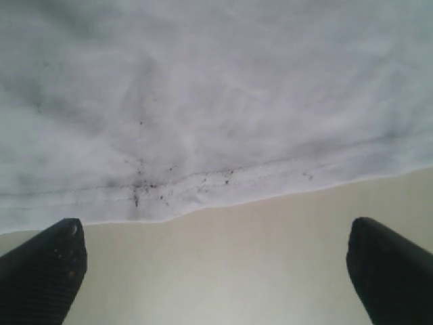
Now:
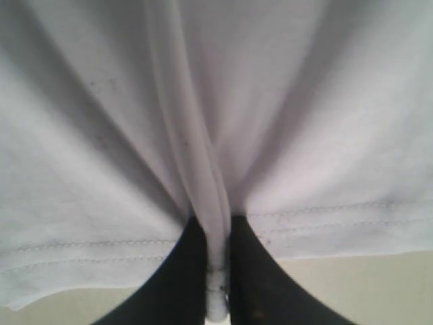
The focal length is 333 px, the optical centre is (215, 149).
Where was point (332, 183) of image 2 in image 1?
[291, 128]
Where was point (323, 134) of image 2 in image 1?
[282, 93]
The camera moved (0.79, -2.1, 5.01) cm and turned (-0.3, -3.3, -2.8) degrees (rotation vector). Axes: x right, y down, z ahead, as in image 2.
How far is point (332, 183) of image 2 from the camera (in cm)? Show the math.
Match in image 1: (291, 128)
Lens distortion: small
Without the rotation = (291, 128) rotated by (0.3, 3.3, 2.8) degrees = (312, 130)
Parallax in y = 130 - 183 = -53 px
Pixels from centre = 130 - 149 = -19 px
Depth = (focal length * move down - pixels from centre * move ahead) / parallax = (333 * (-2.1) - (-19) * 5.01) / (-53) = (-699.3 - (-95.19)) / (-53) = -604.11 / (-53) = 11.4 cm
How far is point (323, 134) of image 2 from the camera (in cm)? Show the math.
Match in image 1: (282, 93)
Lens distortion: small
Without the rotation = (282, 93) rotated by (0.3, 3.3, 2.8) degrees = (305, 94)
Parallax in y = 94 - 134 = -40 px
Pixels from centre = 94 - 149 = -55 px
Depth = (focal length * move down - pixels from centre * move ahead) / parallax = (333 * (-2.1) - (-55) * 5.01) / (-40) = (-699.3 - (-275.55)) / (-40) = -423.75 / (-40) = 10.6 cm
